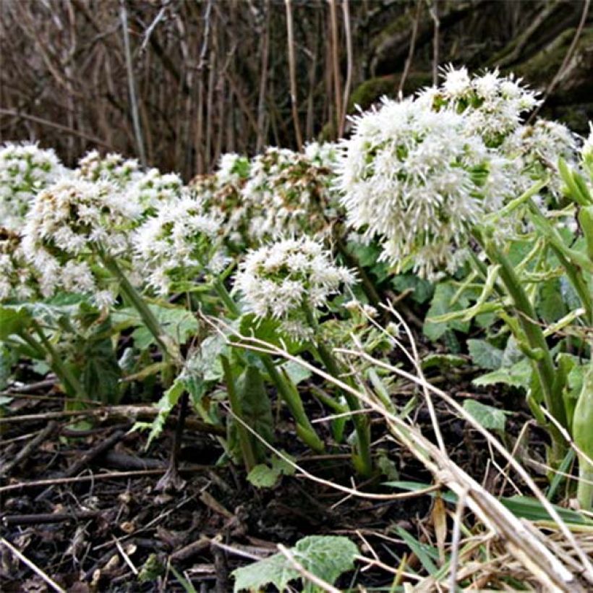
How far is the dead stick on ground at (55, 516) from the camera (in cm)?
43.3
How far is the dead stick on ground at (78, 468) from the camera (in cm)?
48.0
